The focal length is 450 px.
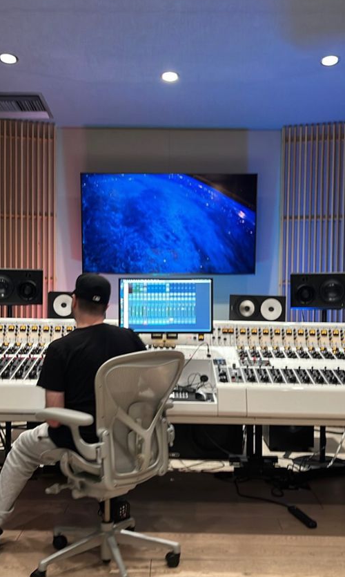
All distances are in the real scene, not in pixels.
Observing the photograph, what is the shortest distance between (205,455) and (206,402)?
3.12ft

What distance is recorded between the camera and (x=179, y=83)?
1092 mm

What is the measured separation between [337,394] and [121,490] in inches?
29.8

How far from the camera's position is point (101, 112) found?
1.06m

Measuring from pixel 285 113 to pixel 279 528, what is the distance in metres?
1.25

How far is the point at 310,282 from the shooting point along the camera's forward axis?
2.37m

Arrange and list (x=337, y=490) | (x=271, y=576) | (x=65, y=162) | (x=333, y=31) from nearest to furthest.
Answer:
(x=333, y=31) < (x=271, y=576) < (x=65, y=162) < (x=337, y=490)

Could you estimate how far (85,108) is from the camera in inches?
43.3

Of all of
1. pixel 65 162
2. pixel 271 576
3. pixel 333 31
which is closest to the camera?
pixel 333 31

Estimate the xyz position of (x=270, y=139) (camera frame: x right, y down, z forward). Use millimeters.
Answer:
(355, -535, 1653)

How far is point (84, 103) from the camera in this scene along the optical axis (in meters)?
1.10

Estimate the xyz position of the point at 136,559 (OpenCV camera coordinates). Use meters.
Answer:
(-0.10, 0.75, 1.22)

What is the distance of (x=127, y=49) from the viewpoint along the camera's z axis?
0.99 meters

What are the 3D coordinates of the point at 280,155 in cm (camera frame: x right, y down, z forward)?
(49, -61, 209)

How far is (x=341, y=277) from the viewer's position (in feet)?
7.53

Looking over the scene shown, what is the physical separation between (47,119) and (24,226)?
2.95 ft

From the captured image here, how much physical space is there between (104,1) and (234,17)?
10.8 inches

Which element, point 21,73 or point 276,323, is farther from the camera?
point 276,323

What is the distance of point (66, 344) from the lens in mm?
1432

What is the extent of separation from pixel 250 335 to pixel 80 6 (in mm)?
1390

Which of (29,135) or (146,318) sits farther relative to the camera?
(146,318)

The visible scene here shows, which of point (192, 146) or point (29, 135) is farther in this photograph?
point (192, 146)

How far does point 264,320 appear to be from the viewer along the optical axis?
2132 mm
